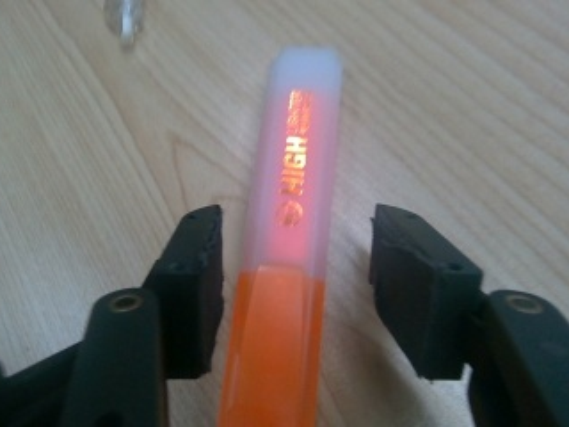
### Which is farther from the spot the photo was taken from, the spot at x=552, y=271 or the spot at x=418, y=77?
(A) the spot at x=552, y=271
(B) the spot at x=418, y=77
B

### Would you say the highlighter at x=292, y=221 is behind the spot at x=144, y=308, depth-wise, from the camera's view?
(A) No
(B) Yes
B

### Not the pixel distance, the real one: how far is the highlighter at x=292, y=221 from the spot at x=144, y=308?
(A) 3.9 inches
(B) 2.1 inches
(C) 13.4 inches
(D) 7.2 inches
B

### Which one is closer up, the spot at x=566, y=274 or the spot at x=212, y=299?
(A) the spot at x=566, y=274
(B) the spot at x=212, y=299
B

### Identify whichever of the spot at x=22, y=25 and the spot at x=324, y=225 lies farther from the camera.
(A) the spot at x=324, y=225
(B) the spot at x=22, y=25
B

### how far is the spot at x=22, y=25 from the spot at x=566, y=274 in real life
(A) 9.0 inches
(B) 4.5 inches
A

